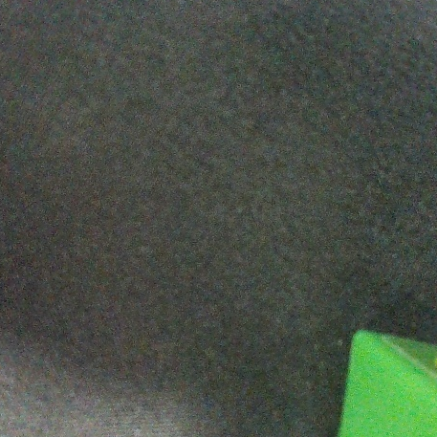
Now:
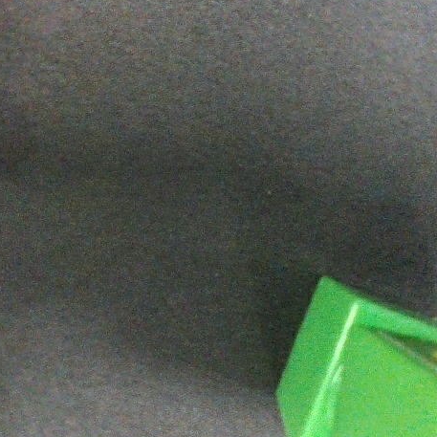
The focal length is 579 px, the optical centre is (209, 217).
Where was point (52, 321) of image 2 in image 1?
out of view
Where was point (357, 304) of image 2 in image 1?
moved
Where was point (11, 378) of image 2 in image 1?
out of view
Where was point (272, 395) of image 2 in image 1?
out of view
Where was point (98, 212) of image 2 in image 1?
out of view
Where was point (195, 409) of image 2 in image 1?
out of view
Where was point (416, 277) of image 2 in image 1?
out of view
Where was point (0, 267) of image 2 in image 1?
out of view
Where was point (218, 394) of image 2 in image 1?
out of view
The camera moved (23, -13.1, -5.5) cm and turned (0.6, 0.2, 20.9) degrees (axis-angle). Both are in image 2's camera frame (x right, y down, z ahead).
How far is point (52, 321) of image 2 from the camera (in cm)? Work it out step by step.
Same point in image 1: out of view, so can't triangulate
Depth: about 14.1 cm
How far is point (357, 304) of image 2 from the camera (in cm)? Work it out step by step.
Same point in image 1: it moved, so can't triangulate
Depth: about 10.8 cm
